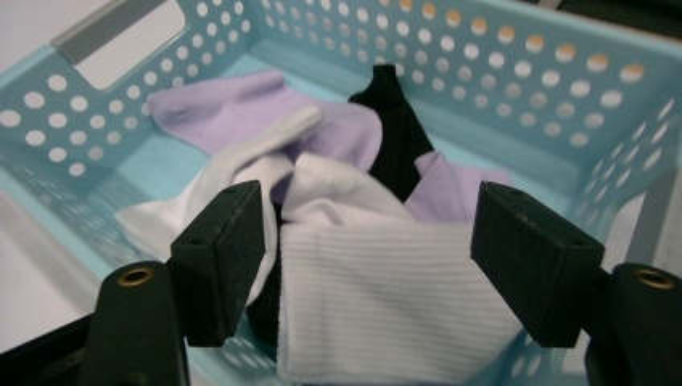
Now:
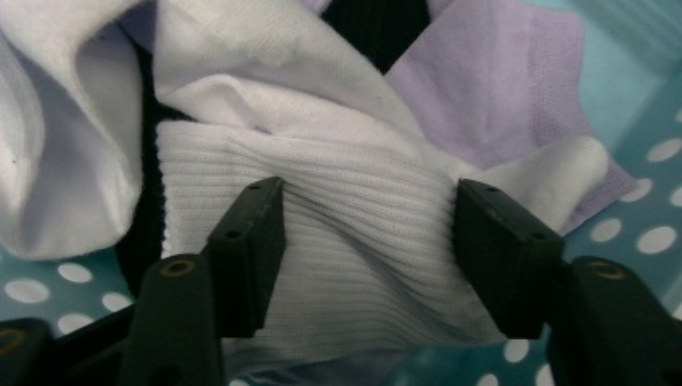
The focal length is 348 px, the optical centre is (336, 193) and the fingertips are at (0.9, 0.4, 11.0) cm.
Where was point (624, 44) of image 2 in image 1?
[540, 182]
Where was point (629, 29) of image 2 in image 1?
[541, 175]
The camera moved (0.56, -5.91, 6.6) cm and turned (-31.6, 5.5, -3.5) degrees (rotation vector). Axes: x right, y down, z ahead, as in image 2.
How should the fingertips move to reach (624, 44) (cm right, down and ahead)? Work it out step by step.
Match in image 1: (540, 182)
Lens distortion: small
With the camera's turn undone = (540, 182) rotated by (31.6, -5.5, 3.5) degrees = (535, -15)
Disparity in x = 535 − 624 = -89 px
Pixels from centre = 535 − 336 = 199 px
Depth = (focal length × move right − pixels from centre × move ahead) / disparity = (348 × 0.56 − 199 × 6.6) / (-89) = (194.88 − 1313.4) / (-89) = -1118.52 / (-89) = 12.6 cm
Right of the camera ≈ 10.6 cm
Down from the camera ≈ -5.5 cm
Offset = (right, down, depth) − fingertips = (10.6, -5.5, 12.6) − (0.9, 0.4, 11.0) = (9.7, -5.9, 1.6) cm
If I closed now, would that point be between the fingertips? no
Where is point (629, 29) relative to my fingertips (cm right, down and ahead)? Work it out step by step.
Match in image 1: (541, 175)
Lens distortion: small
With the camera's turn undone = (541, 175) rotated by (31.6, -5.5, 3.5) degrees = (539, -24)
Disparity in x = 539 − 629 = -90 px
Pixels from centre = 539 − 336 = 203 px
Depth = (focal length × move right − pixels from centre × move ahead) / disparity = (348 × 0.56 − 203 × 6.6) / (-90) = (194.88 − 1339.8) / (-90) = -1144.92 / (-90) = 12.7 cm
Right of the camera = (x − centre x) × depth / focal length = (629 − 336) × 12.7 / 348 = 10.7 cm
Down from the camera = (y − centre y) × depth / focal length = (29 − 193) × 12.7 / 348 = -6.0 cm
Offset = (right, down, depth) − fingertips = (10.7, -6.0, 12.7) − (0.9, 0.4, 11.0) = (9.8, -6.4, 1.7) cm
If I closed now, would that point be between the fingertips? no
